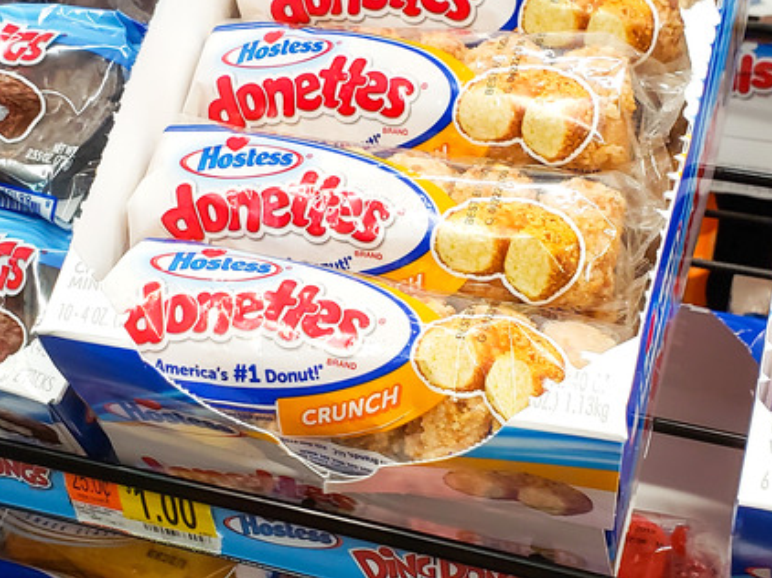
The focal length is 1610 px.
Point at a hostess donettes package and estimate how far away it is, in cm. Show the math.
Pixel: (403, 216)
Edge pixels: (143, 180), (648, 249)
Span in pixels = √((648 − 143)² + (249 − 180)²) = 510 px
True span ≈ 17.3 cm
Depth = focal length × true span ÷ span in pixels = 1610 × 17.3 ÷ 510 = 54.6 cm
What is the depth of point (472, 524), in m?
0.518
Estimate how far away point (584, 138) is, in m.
0.554
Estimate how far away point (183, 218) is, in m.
0.556
